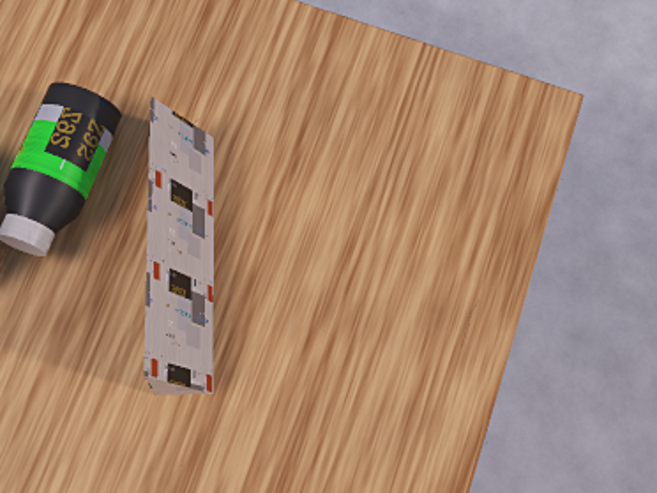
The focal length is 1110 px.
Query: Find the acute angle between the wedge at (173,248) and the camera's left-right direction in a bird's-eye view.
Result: Roughly 88°.
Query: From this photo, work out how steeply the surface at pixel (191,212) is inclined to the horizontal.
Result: Roughly 63°.
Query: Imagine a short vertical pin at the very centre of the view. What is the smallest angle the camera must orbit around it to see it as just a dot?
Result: Roughly 16°.
